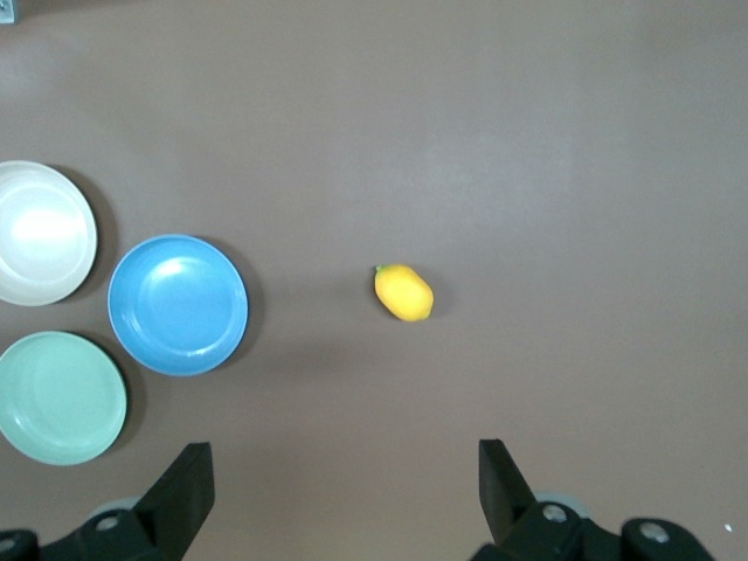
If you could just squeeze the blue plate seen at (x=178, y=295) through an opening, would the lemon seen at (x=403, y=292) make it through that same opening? Yes.
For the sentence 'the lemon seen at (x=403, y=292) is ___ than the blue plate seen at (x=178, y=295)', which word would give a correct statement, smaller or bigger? Smaller.
